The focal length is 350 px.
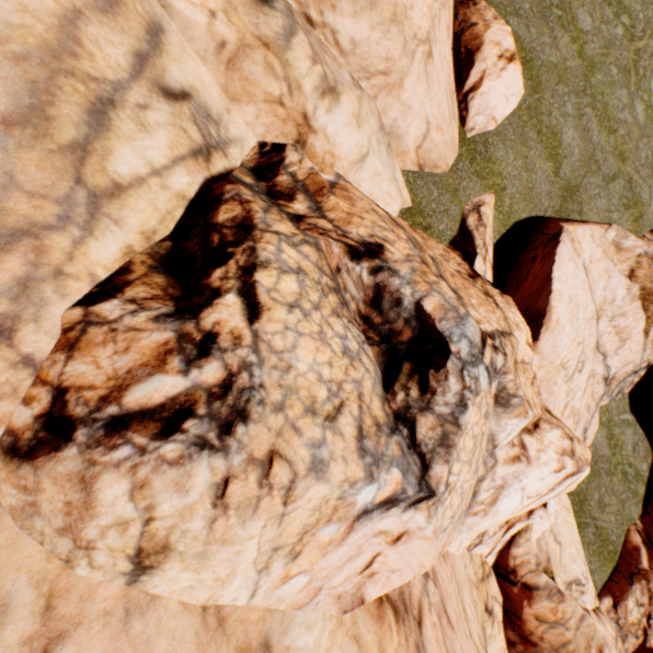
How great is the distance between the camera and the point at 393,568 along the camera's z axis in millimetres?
3833

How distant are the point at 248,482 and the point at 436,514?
7.26 feet

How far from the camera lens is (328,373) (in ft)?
11.7

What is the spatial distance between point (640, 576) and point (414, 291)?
1395 centimetres

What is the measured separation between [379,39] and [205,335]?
7.47 m

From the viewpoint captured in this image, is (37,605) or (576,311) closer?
(37,605)

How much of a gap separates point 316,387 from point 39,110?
3.59 meters

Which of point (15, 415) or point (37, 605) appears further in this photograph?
point (15, 415)

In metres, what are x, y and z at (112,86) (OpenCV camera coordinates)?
(-2.30, -2.59, 3.75)

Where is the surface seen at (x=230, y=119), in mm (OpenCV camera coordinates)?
(-1445, -3121, 5262)

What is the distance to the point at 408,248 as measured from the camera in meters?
5.15

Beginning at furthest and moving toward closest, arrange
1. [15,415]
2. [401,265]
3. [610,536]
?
[610,536] > [401,265] > [15,415]

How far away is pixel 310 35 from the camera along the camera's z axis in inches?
212

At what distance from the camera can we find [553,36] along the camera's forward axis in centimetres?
1087

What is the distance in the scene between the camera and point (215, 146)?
493cm

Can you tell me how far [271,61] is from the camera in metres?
4.87

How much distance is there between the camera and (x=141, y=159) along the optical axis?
3.96 meters

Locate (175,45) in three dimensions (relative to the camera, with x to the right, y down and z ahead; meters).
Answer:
(-1.98, -3.69, 4.57)

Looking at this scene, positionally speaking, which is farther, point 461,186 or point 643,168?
point 643,168

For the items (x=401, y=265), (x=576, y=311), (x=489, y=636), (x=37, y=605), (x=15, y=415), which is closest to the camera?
(x=37, y=605)

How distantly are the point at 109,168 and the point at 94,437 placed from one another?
8.87 feet

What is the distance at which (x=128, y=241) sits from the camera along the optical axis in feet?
12.3

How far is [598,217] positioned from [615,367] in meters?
5.21
